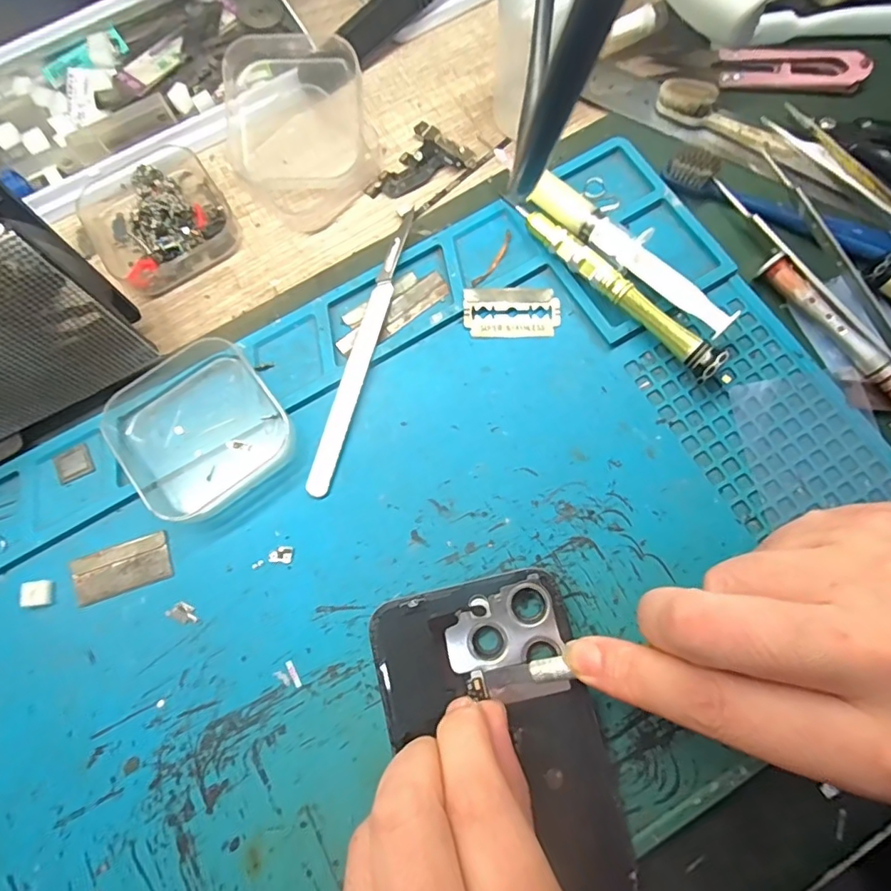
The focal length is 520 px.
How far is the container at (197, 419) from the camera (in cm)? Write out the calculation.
Edge pixels: (128, 480), (266, 384)
True size across the view ~ 7.0 cm
Apparent size = sqrt((266 - 128)**2 + (480 - 384)**2) = 168 px
Depth = focal length * true size / apparent size = 520 * 7.0 / 168 = 21.7 cm
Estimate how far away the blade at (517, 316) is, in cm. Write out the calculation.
Edge pixels: (463, 312), (561, 312)
True size across the view ~ 4.4 cm
Apparent size = 561 - 463 = 98 px
Depth = focal length * true size / apparent size = 520 * 4.4 / 98 = 23.3 cm
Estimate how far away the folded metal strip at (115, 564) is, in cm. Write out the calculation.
Edge pixels: (73, 585), (170, 552)
True size across the view ~ 4.1 cm
Apparent size = sqrt((170 - 73)**2 + (585 - 552)**2) = 102 px
Depth = focal length * true size / apparent size = 520 * 4.1 / 102 = 20.9 cm
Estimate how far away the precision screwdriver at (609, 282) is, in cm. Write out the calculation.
Edge pixels: (515, 208), (722, 367)
True size across the view ~ 11.3 cm
Apparent size = sqrt((722 - 515)**2 + (367 - 208)**2) = 261 px
Depth = focal length * true size / apparent size = 520 * 11.3 / 261 = 22.5 cm
